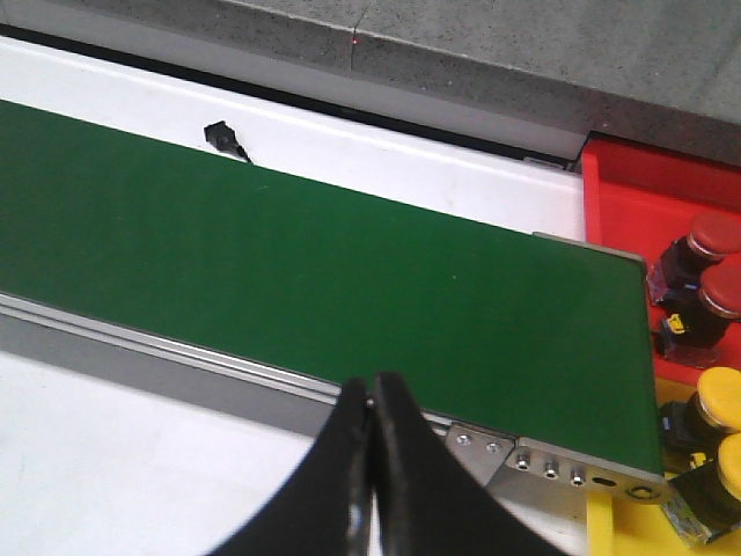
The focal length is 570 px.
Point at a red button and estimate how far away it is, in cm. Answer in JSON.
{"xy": [713, 231], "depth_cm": 39.7}
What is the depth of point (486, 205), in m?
0.50
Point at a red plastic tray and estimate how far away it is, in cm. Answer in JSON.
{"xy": [644, 191], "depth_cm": 53.3}
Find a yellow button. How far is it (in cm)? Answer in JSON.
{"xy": [719, 385], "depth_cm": 31.7}
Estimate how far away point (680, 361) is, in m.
0.40
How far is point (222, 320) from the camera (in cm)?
31.3
